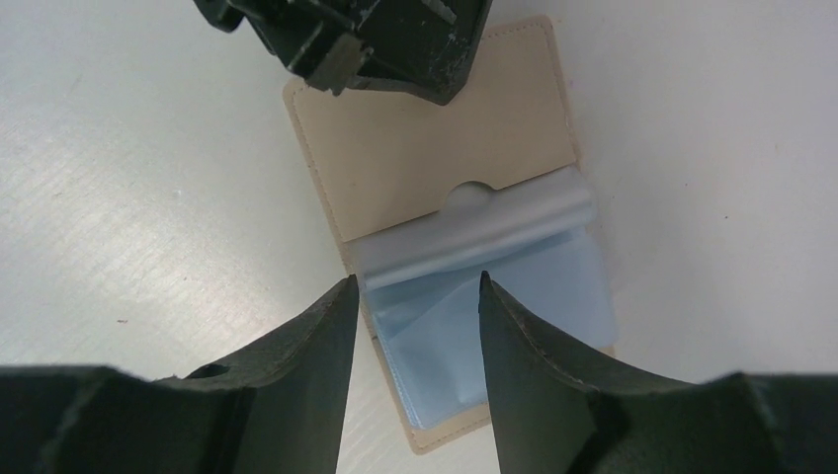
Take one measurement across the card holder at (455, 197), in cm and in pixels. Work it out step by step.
Real size ≈ 10.3 cm
Edge pixels: (348, 269), (593, 204)
Size in the image = sqrt((593 - 348)^2 + (269 - 204)^2) = 253 px
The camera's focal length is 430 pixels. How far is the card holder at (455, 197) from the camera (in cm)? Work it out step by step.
Depth = focal length * real size / size in the image = 430 * 10.3 / 253 = 17.5 cm
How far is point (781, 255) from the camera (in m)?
0.227
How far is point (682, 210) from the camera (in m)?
0.203
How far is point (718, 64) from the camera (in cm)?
18.9
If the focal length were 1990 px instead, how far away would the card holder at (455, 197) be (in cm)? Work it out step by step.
Depth = focal length * real size / size in the image = 1990 * 10.3 / 253 = 81.0 cm
